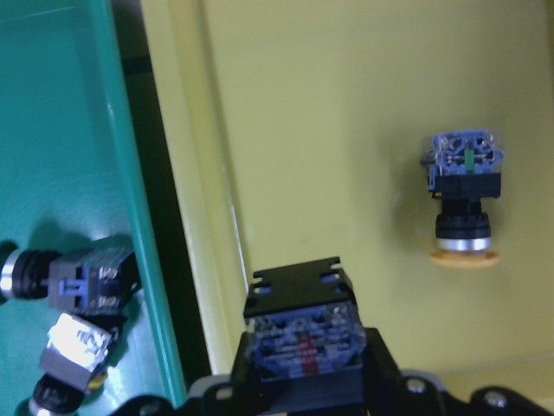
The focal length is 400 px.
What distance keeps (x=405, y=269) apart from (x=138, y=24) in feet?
0.73

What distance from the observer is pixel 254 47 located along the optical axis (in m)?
0.24

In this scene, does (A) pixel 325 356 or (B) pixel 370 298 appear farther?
(B) pixel 370 298

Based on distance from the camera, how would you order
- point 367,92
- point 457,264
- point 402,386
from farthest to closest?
point 367,92, point 457,264, point 402,386

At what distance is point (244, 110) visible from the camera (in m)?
0.24

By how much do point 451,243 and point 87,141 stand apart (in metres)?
0.22

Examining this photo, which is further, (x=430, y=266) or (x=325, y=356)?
(x=430, y=266)

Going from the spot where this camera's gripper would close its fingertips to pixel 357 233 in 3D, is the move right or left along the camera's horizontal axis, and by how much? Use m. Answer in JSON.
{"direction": "right", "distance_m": 0.037}

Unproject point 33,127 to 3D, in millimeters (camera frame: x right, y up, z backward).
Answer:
(-153, 50, -249)

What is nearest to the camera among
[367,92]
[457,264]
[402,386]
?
[402,386]

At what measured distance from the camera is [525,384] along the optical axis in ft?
0.80

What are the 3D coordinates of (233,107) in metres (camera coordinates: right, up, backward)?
(-0.028, 0.061, -0.244)

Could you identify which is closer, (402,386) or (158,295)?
(402,386)

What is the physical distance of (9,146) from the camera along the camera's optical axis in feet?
0.82

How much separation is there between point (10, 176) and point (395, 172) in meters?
0.24

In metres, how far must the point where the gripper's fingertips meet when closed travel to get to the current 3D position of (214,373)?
0.10

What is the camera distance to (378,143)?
0.24 metres

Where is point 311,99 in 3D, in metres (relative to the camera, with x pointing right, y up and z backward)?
(0.019, 0.066, -0.243)

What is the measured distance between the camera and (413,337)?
259 millimetres

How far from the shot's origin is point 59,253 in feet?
0.80

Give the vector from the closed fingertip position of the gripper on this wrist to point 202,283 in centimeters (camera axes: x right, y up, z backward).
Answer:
(-5.5, 1.5, -6.8)

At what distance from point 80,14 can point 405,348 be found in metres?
0.29

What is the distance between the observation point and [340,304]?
13.1 centimetres

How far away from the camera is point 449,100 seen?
241 mm

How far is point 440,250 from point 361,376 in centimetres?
13.7

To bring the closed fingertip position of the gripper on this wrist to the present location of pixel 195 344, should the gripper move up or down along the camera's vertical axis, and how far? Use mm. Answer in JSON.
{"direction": "down", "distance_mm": 32}

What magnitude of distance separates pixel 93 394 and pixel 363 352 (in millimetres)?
225
